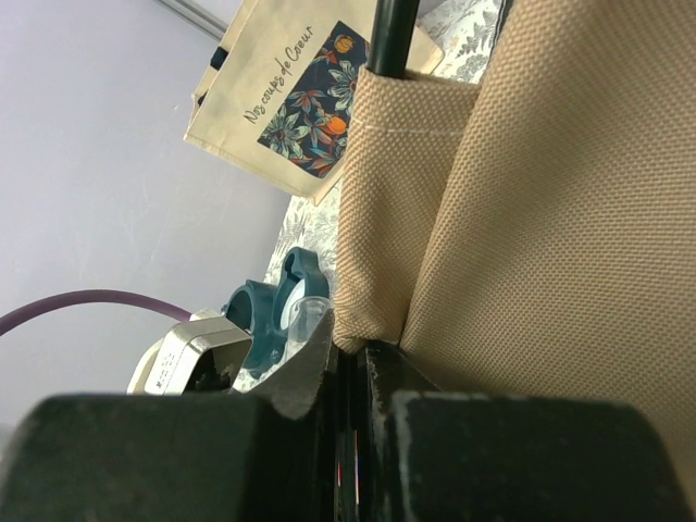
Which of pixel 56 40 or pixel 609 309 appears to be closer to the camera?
pixel 609 309

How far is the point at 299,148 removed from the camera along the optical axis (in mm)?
719

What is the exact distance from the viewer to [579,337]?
0.108m

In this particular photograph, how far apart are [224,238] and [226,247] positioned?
0.73 inches

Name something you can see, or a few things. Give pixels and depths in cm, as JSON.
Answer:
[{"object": "pole sleeve", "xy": [392, 121], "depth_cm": 9.0}]

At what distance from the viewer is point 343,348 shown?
115 millimetres

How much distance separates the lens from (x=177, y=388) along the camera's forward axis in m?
0.209

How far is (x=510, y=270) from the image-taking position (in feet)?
0.353

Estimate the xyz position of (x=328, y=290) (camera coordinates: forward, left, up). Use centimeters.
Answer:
(65.8, 3.6, -3.9)

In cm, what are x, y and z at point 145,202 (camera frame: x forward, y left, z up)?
(81.0, 39.7, 12.0)

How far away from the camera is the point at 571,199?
0.324ft

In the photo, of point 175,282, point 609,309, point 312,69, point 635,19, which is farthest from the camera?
point 175,282

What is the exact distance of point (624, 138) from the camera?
0.298 feet

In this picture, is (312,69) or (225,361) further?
(312,69)

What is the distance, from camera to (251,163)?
73.0 cm

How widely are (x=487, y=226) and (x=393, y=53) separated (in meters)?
0.044

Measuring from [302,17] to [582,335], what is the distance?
0.595 meters

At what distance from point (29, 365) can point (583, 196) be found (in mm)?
871
